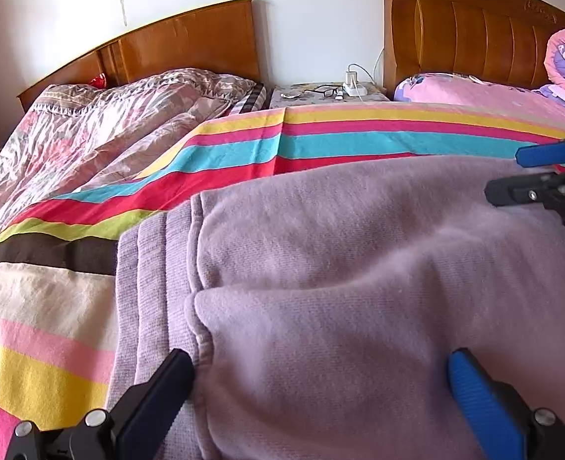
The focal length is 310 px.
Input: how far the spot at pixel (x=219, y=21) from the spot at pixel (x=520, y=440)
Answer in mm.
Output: Roughly 1581 mm in a straight line.
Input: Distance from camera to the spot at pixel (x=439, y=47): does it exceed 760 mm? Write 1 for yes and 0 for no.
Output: 1
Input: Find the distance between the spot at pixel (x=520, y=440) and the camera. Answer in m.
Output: The spot at pixel (x=520, y=440) sits about 0.043 m away.
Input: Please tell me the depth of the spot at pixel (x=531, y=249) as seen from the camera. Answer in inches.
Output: 4.4 in.
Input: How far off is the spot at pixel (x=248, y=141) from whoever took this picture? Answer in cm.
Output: Looks like 36.6 cm.
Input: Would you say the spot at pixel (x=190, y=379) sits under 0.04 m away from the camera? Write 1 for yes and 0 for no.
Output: 0
